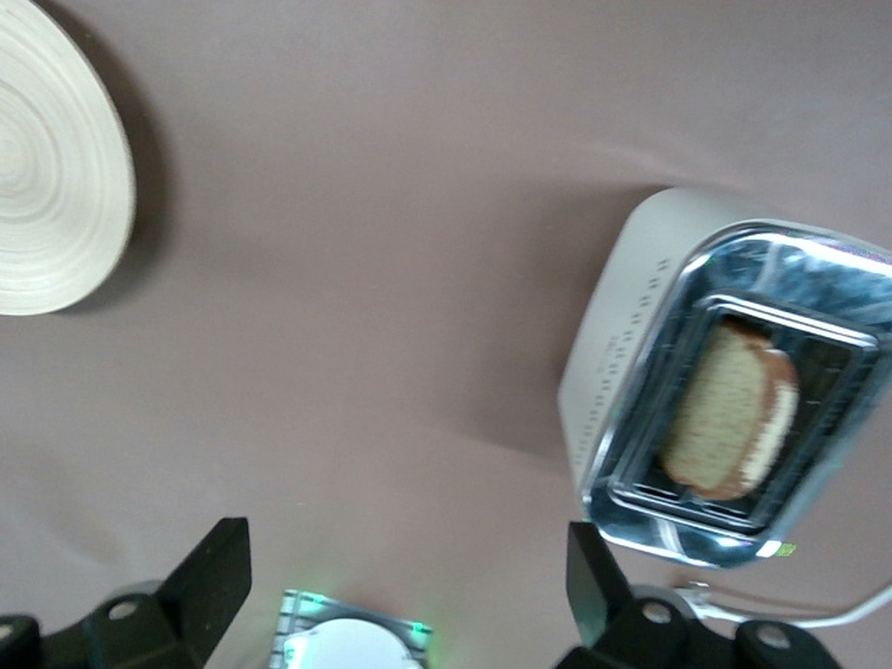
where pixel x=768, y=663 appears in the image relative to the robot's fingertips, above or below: below
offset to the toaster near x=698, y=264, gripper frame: right by 16.0 centimeters, then up by 8.4 centimeters, then forward by 16.3 centimeters
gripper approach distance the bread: 15.7 centimeters
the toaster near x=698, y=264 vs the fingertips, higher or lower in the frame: higher
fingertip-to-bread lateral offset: right by 18.4 centimeters
